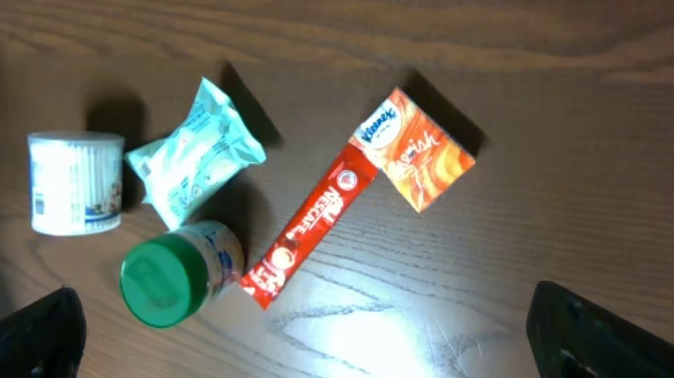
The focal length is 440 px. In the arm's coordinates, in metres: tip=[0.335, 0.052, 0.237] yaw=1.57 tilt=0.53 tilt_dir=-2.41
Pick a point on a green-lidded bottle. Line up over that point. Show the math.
Green-lidded bottle: at (181, 267)
Spot straight below the gripper: (417, 202)
Gap right in the picture ≈ -0.155 m
Gap up in the picture ≈ -0.049 m
Picture right, in the arm's axes = (cos(yaw), sin(yaw)) = (cos(1.57), sin(1.57)) = (0.001, 1.000)
Picture up, in the arm's axes = (-sin(yaw), cos(yaw)) = (-1.000, 0.001)
Move = gap right · picture right + gap up · picture up = -0.155 · (0.001, 1.000) + (-0.049) · (-1.000, 0.001) = (0.049, -0.155) m
Goal = tip + move = (0.335, 0.052) + (0.049, -0.155) = (0.384, -0.103) m
Length of the move = √(0.049² + (-0.155)²) = 0.163 m
Lined up already (within 0.02 m)? 0.163 ≥ 0.02, so no
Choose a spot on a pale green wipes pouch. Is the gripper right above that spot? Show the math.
Pale green wipes pouch: at (184, 165)
Spot straight below the gripper: (417, 202)
Gap right in the picture ≈ -0.189 m
Gap up in the picture ≈ 0.021 m
Picture right, in the arm's axes = (cos(yaw), sin(yaw)) = (cos(1.57), sin(1.57)) = (0.001, 1.000)
Picture up, in the arm's axes = (-sin(yaw), cos(yaw)) = (-1.000, 0.001)
Move = gap right · picture right + gap up · picture up = -0.189 · (0.001, 1.000) + 0.021 · (-1.000, 0.001) = (-0.021, -0.189) m
Goal = tip + move = (0.335, 0.052) + (-0.021, -0.189) = (0.314, -0.137) m
Length of the move = √((-0.021)² + (-0.189)²) = 0.190 m
Lined up (within 0.02 m)? 0.190 ≥ 0.02, so no
